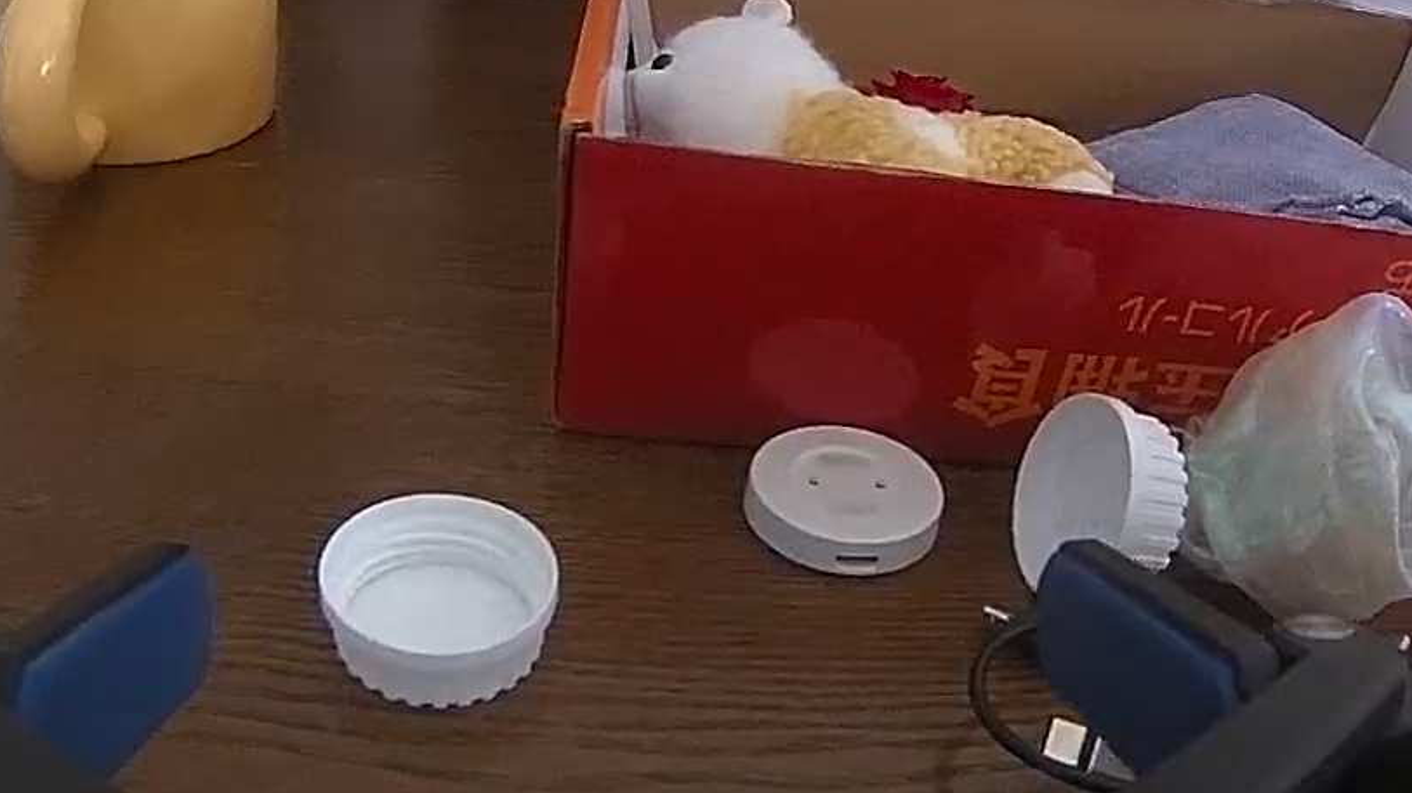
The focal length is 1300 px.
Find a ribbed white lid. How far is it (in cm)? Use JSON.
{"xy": [440, 597], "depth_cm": 21.3}
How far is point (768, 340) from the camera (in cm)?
26.8
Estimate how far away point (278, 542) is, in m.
0.244
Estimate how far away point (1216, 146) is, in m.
0.417
